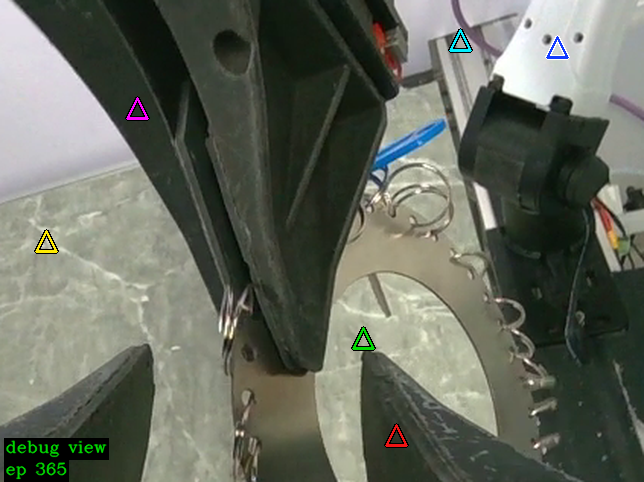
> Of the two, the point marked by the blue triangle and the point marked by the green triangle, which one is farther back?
the point marked by the green triangle
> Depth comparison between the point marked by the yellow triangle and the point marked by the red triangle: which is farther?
the point marked by the yellow triangle
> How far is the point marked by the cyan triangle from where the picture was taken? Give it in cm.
72.4 cm
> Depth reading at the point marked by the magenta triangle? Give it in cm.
15.3 cm
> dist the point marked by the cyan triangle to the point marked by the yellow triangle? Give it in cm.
50.7 cm
